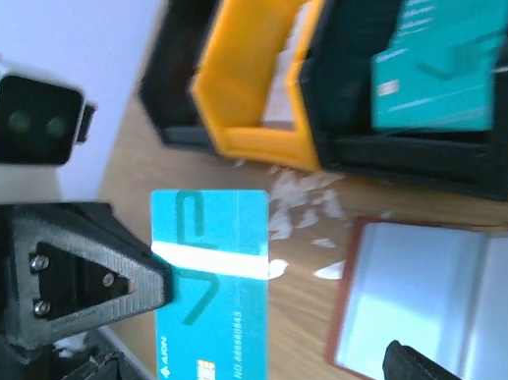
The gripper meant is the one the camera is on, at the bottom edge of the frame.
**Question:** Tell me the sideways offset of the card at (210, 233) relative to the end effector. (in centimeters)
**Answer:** 1.8 cm left

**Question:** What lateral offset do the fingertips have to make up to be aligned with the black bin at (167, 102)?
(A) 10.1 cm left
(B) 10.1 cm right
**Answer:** A

